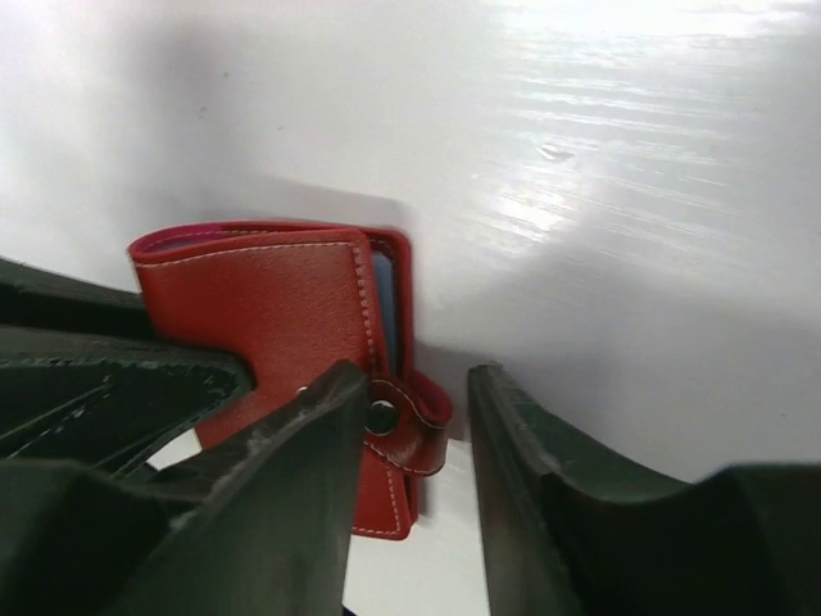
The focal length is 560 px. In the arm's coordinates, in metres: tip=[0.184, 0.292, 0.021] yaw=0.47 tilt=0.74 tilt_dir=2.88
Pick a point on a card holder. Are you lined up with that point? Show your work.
Card holder: at (259, 289)
Spot straight below the gripper: (441, 356)
Gap right in the image ≈ -0.041 m
Gap up in the image ≈ 0.020 m
Image right, in the arm's axes = (cos(yaw), sin(yaw)) = (cos(0.47), sin(0.47)) = (0.892, 0.453)
Image up, in the arm's axes = (-sin(yaw), cos(yaw)) = (-0.453, 0.892)
Move = gap right · image right + gap up · image up = -0.041 · (0.892, 0.453) + 0.020 · (-0.453, 0.892) = (-0.046, -0.001) m
Target = tip + move = (0.184, 0.292) + (-0.046, -0.001) = (0.138, 0.291) m
Distance to move = √((-0.046)² + (-0.001)²) = 0.046 m
Lined up (within 0.02 m)? 0.046 ≥ 0.02, so no
